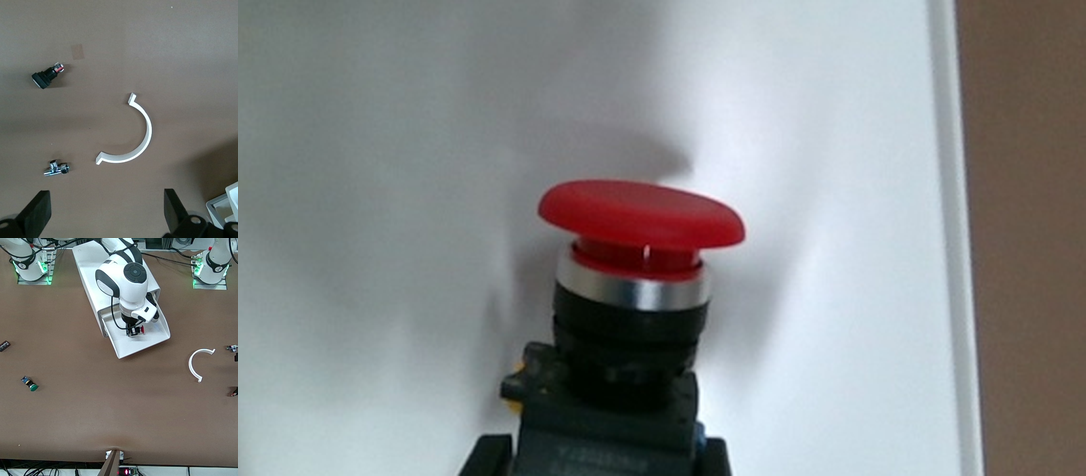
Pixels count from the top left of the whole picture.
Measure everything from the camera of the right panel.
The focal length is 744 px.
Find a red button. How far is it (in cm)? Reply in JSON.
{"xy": [636, 219], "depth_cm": 13.0}
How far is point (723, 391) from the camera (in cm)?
20.8
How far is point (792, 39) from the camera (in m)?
0.19
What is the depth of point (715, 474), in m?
0.14
